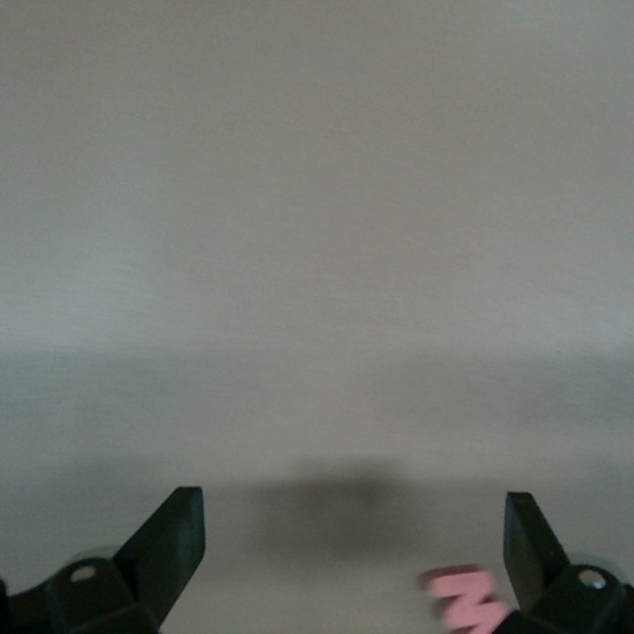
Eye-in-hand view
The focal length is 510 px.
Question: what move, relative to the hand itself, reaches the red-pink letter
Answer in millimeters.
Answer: right: 43 millimeters; down: 56 millimeters; forward: 41 millimeters

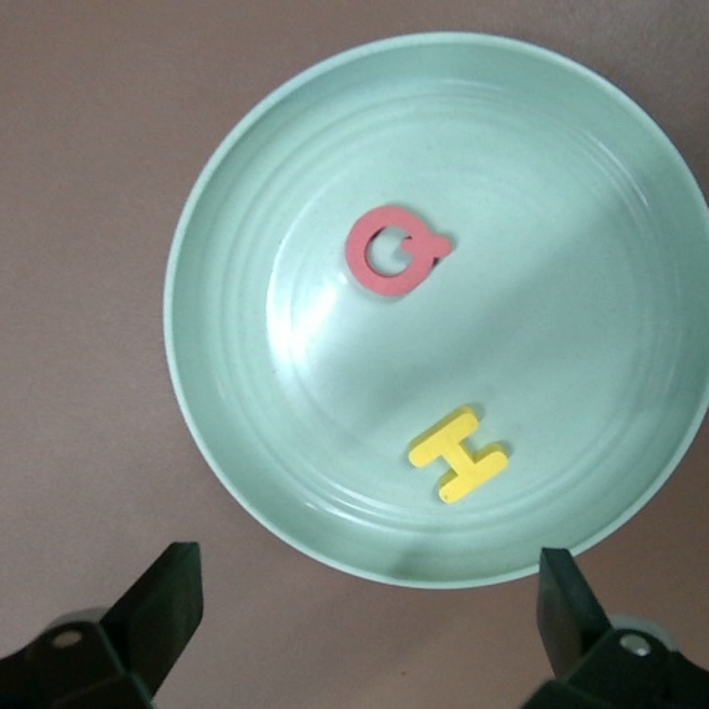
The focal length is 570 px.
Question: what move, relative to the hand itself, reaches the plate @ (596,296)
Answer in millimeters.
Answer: right: 82 millimeters; up: 82 millimeters; forward: 63 millimeters

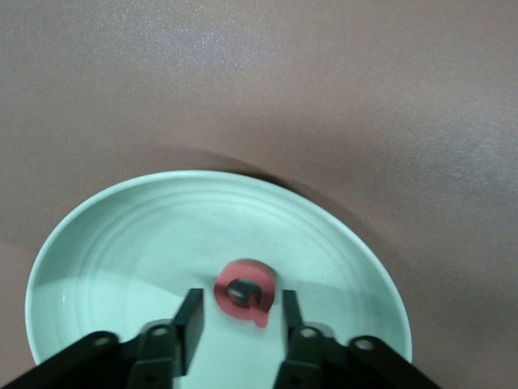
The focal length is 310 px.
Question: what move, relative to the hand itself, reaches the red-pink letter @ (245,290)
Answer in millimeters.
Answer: right: 2 millimeters; up: 13 millimeters; forward: 4 millimeters

